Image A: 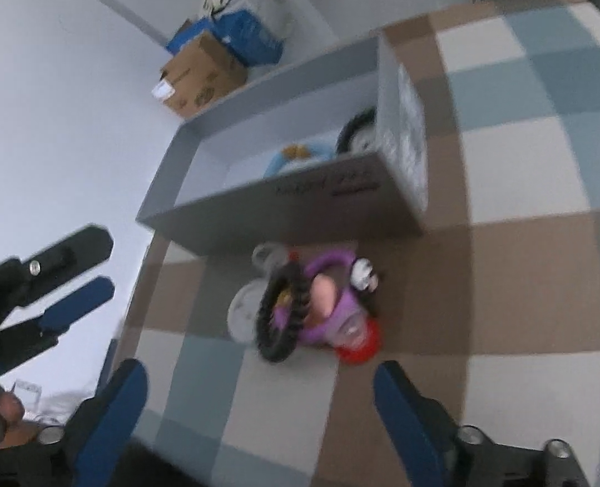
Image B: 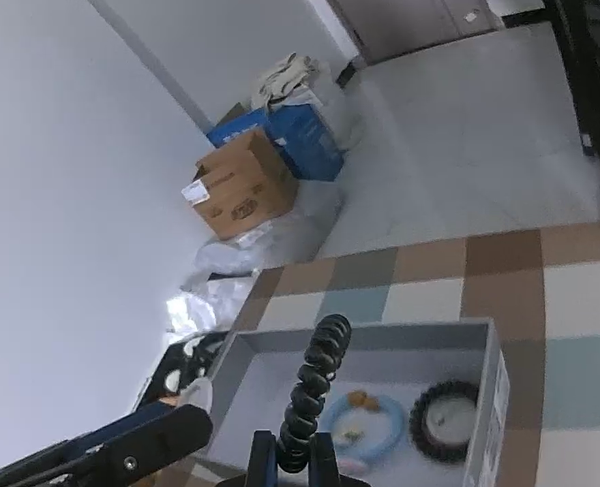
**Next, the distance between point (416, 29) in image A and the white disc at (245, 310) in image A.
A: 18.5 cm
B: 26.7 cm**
B

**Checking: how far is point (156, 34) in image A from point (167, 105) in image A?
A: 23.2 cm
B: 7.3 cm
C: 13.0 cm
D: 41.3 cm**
D

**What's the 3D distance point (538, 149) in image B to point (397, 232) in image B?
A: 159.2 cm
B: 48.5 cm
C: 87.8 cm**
B

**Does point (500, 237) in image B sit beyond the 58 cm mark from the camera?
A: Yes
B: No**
B

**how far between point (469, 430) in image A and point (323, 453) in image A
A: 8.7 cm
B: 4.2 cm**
A

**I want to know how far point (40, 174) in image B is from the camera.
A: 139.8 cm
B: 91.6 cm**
B

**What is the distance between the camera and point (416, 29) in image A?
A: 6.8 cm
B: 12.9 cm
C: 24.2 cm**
C

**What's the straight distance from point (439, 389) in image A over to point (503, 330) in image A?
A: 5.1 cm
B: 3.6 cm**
B

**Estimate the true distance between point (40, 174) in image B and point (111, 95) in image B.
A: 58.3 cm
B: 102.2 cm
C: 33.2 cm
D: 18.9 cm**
C

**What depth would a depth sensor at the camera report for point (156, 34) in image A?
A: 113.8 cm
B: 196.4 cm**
A

